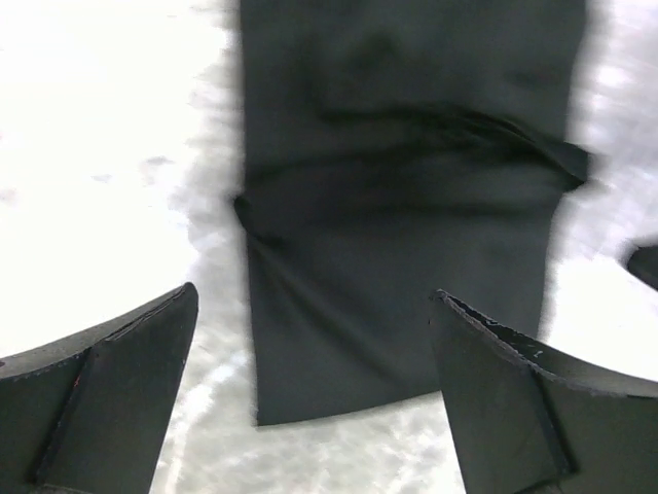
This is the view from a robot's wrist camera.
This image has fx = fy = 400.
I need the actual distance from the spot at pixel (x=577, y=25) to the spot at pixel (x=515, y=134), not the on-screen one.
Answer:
It's about 2.8 in.
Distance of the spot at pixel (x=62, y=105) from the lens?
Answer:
It's 7.2 in away.
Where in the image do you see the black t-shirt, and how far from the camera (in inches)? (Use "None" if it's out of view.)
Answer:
(x=411, y=185), 9.4 in
